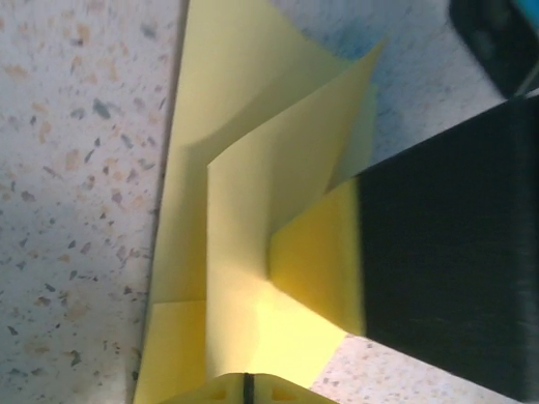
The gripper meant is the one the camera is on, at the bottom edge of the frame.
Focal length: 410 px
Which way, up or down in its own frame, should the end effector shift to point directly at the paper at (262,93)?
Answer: up
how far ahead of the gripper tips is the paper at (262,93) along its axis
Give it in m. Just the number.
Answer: 0.074
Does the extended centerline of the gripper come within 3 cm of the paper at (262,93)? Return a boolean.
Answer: false
